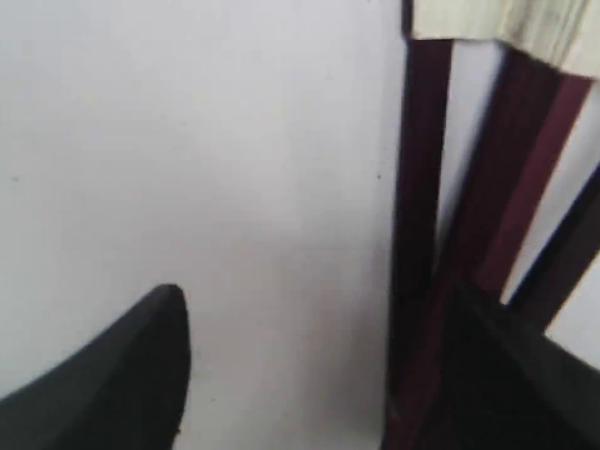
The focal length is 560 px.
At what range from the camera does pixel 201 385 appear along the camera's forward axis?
178mm

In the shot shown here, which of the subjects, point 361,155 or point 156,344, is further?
point 361,155

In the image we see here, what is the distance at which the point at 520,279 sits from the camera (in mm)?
146

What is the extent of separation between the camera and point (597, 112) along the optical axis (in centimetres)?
12.1

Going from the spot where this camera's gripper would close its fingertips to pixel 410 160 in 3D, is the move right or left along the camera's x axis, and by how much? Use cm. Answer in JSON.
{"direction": "right", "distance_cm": 2.3}

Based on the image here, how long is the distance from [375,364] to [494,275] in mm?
53

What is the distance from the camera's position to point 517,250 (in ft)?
0.43

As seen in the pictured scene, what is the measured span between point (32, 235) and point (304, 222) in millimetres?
73

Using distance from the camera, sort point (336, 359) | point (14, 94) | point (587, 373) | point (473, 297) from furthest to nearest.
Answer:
point (336, 359), point (14, 94), point (473, 297), point (587, 373)

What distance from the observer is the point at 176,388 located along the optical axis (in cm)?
11.2

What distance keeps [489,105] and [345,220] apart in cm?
4.5

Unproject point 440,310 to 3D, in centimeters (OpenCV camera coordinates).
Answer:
(3.5, 2.1, 14.2)

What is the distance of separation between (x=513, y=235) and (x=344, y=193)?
0.134 ft

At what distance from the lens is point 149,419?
3.81 inches

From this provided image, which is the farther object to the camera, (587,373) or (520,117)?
(520,117)

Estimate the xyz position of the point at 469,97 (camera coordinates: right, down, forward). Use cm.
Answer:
(3.7, -2.8, 12.2)

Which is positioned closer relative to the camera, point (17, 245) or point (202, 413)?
point (17, 245)

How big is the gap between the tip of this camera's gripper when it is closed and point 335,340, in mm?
45

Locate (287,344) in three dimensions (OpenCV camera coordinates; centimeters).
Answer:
(-0.4, 3.5, 16.8)

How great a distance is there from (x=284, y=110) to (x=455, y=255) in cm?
5.4

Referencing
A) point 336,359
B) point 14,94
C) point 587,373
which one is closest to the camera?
point 587,373

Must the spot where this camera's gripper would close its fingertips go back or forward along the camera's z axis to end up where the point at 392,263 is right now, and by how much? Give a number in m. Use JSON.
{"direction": "forward", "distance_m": 0.029}

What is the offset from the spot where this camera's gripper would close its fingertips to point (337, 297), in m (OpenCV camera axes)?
(0.008, -0.002, 0.035)

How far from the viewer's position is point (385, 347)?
0.546ft

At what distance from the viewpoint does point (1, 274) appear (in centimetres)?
16.0

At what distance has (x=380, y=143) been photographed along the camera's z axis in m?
0.13

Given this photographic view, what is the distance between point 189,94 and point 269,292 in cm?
5.9
